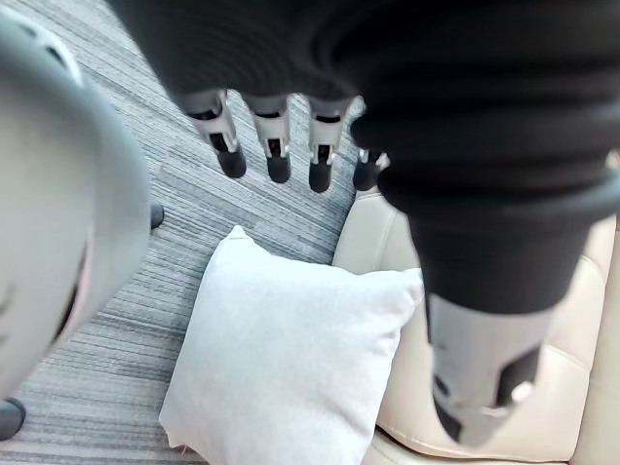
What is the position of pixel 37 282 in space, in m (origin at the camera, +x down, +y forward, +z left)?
(0.018, 0.110, 0.100)

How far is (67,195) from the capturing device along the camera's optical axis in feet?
0.367

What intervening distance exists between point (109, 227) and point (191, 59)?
10.1 cm

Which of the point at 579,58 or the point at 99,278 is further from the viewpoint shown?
the point at 99,278

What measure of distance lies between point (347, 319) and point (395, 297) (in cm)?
6.1

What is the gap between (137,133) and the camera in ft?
1.645

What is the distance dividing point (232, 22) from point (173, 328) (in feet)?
1.752

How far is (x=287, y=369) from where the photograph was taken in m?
0.364

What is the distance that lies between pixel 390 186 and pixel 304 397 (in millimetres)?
343

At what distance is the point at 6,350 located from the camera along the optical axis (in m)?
0.108

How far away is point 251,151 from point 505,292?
1.881 feet

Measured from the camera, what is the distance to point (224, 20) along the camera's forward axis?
0.057 meters

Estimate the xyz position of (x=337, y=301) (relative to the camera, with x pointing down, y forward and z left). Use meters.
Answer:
(0.086, 0.362, -0.035)

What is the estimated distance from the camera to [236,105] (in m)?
0.572

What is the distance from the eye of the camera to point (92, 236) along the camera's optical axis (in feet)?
0.423

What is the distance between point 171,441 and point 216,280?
0.892ft

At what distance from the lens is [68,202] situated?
0.371 ft

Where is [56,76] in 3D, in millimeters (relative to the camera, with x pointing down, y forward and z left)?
(-57, 112, 93)

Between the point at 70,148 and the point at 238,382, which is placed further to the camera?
the point at 238,382

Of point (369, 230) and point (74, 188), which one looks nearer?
point (74, 188)

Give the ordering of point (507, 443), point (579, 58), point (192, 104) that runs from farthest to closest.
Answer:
1. point (507, 443)
2. point (192, 104)
3. point (579, 58)

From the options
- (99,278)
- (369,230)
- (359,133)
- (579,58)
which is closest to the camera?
(579,58)

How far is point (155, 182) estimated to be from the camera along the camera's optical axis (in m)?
0.508
